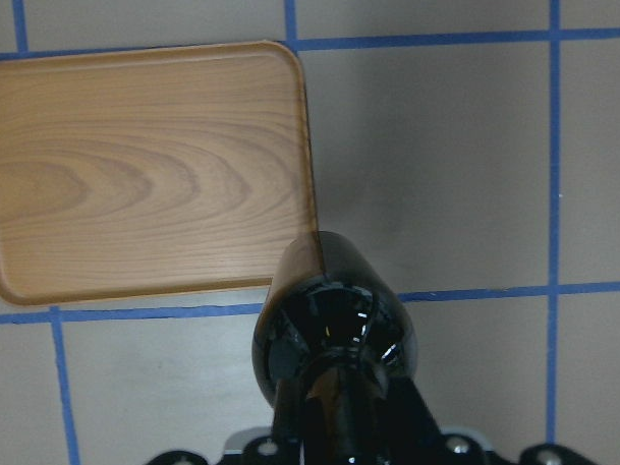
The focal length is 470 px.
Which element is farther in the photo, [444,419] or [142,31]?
[444,419]

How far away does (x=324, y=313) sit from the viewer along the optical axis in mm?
191

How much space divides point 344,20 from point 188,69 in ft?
0.487

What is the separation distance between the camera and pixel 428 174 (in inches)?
17.62

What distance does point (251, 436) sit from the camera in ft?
1.544

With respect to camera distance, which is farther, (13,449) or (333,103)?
(13,449)

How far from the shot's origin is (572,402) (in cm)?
47.9

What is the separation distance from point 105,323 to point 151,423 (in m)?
0.112

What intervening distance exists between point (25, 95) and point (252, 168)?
21.5 cm

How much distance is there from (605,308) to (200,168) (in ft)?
1.382

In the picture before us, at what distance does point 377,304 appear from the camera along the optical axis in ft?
0.647

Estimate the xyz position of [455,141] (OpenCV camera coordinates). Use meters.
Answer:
(0.137, -0.086, 0.445)

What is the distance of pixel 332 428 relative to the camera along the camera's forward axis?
0.129 m

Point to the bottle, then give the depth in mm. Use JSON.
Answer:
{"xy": [331, 329], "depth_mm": 186}

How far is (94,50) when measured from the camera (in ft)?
1.400

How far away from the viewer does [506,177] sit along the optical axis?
450mm

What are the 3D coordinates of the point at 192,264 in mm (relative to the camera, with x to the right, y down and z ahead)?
(-112, 30, 450)
